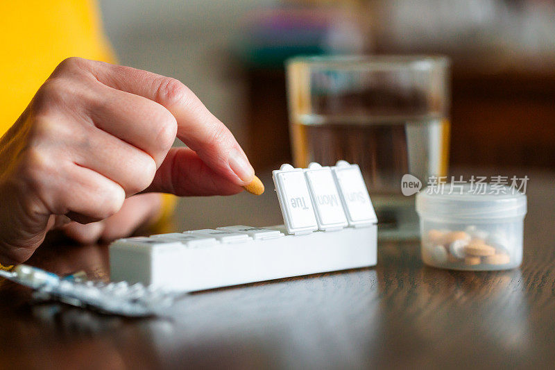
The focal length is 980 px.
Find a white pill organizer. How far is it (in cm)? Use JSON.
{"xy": [263, 250], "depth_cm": 38.6}
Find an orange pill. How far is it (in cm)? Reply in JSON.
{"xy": [479, 250], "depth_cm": 41.2}
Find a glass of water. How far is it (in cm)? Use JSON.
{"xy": [374, 123], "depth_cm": 52.8}
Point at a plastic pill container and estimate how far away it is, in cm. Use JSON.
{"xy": [472, 227], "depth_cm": 41.8}
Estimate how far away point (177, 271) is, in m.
0.365
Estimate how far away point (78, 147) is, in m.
0.381
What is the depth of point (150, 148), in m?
0.392
